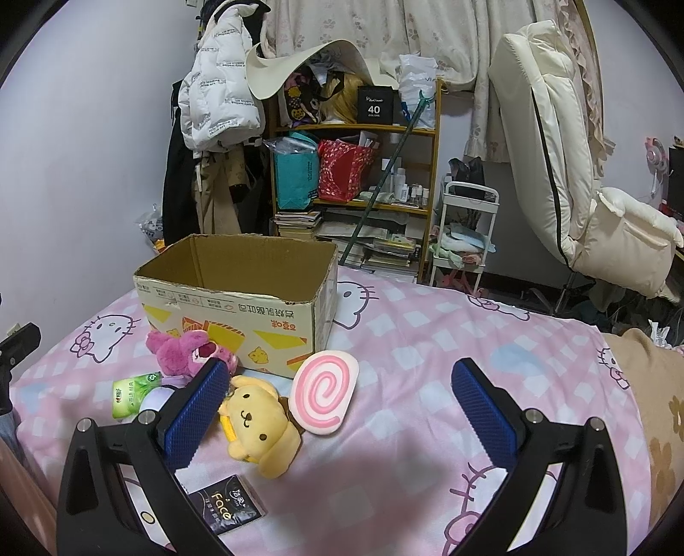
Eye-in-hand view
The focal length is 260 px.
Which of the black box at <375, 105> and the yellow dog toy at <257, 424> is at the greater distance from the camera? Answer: The black box
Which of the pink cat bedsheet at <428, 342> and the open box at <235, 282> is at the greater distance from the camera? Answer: The open box
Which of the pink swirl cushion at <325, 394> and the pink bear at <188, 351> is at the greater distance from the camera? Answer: The pink bear
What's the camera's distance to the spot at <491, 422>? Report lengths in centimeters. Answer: About 6.7 centimeters
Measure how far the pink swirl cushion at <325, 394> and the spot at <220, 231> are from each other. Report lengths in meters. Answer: About 1.124 meters
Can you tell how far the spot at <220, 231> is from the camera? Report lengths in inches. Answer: About 44.6 inches
